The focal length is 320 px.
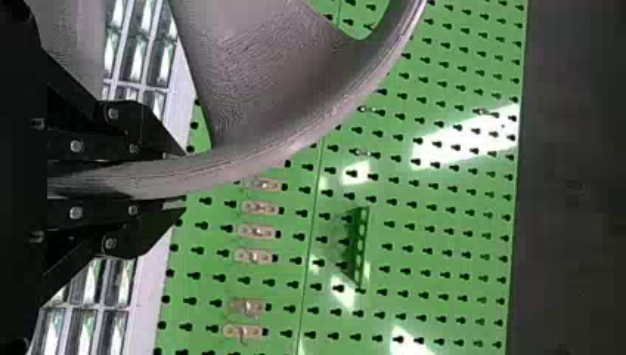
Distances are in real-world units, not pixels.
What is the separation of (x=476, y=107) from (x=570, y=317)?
2.093 ft

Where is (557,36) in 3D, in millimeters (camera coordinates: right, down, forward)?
(702, -417, 911)

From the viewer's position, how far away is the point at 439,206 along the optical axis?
2.423 ft

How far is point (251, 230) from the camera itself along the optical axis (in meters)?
0.658

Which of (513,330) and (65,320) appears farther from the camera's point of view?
(513,330)

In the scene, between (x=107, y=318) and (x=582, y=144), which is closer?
(x=107, y=318)

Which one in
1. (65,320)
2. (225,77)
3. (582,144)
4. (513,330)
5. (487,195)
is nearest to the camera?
(225,77)

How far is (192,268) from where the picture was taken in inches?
24.93

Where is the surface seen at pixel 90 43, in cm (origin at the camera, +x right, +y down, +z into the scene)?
(-8.8, -5.4, 12.4)

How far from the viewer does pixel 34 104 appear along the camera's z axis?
8.1 cm

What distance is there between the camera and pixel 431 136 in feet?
2.460

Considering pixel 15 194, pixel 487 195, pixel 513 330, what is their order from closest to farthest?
pixel 15 194 → pixel 487 195 → pixel 513 330

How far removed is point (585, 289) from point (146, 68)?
3.891 feet

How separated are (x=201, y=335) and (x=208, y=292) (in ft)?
0.275

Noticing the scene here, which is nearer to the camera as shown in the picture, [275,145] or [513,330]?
[275,145]

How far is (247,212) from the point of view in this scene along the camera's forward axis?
0.660 m

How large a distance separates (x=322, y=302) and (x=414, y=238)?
248 millimetres

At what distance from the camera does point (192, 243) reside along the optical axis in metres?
0.637

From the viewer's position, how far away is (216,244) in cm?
64.5

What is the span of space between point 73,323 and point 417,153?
2.310ft

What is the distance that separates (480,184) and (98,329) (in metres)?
0.802

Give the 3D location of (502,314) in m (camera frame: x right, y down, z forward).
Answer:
(0.445, 0.316, 0.746)

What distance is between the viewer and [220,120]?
5.23 inches
